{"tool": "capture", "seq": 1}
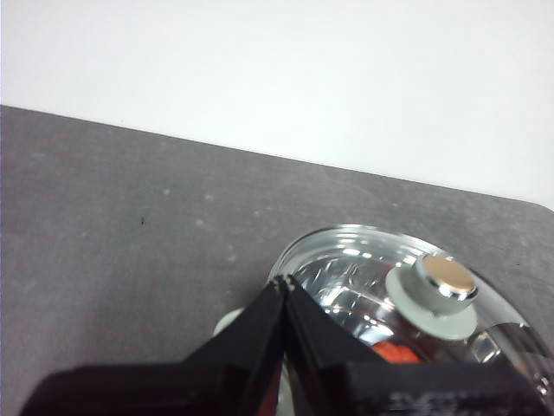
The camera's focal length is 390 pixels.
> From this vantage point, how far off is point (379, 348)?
around 34.7 centimeters
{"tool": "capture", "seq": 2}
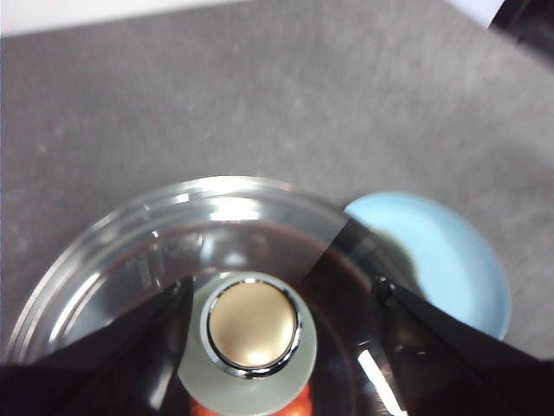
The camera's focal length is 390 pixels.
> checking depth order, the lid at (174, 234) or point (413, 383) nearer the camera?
point (413, 383)
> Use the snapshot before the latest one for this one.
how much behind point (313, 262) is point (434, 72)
around 43.6 centimeters
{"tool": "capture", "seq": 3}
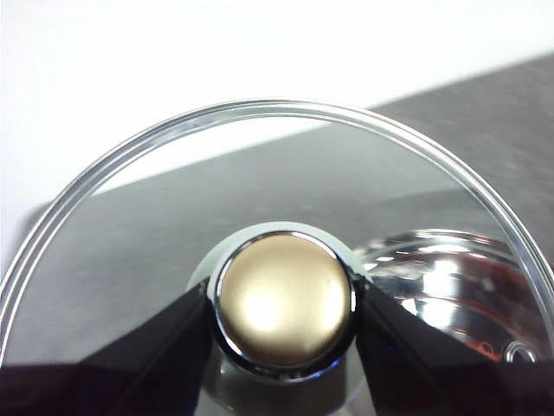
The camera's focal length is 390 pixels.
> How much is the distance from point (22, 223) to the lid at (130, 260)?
around 30.0 centimeters
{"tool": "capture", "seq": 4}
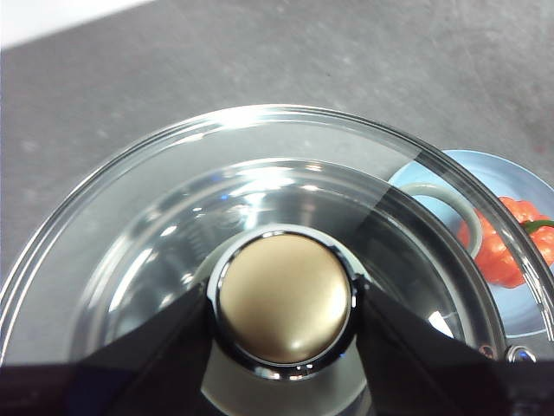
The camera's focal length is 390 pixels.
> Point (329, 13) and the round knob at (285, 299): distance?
around 60.1 centimeters
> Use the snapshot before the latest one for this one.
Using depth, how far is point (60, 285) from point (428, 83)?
around 79.0 centimeters
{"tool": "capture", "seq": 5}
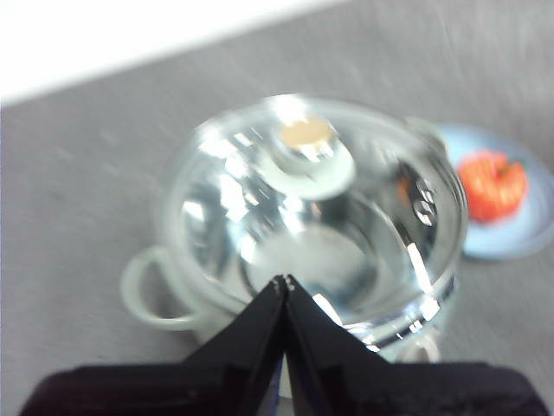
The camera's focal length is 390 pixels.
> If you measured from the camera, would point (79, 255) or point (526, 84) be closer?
point (79, 255)
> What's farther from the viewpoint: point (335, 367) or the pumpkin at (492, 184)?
the pumpkin at (492, 184)
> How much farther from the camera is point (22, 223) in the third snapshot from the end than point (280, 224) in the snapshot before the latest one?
66.0 centimeters
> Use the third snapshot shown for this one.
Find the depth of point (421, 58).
around 78.9 centimeters
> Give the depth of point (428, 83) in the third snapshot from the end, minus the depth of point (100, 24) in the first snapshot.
19.1 centimeters
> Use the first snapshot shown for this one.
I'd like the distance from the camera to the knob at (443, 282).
around 27.0 centimeters
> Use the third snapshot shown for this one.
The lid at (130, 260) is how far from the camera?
around 64.4 centimeters
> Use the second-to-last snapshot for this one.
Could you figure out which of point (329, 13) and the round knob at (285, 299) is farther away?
point (329, 13)
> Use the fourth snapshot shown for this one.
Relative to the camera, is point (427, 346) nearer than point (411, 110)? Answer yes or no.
yes
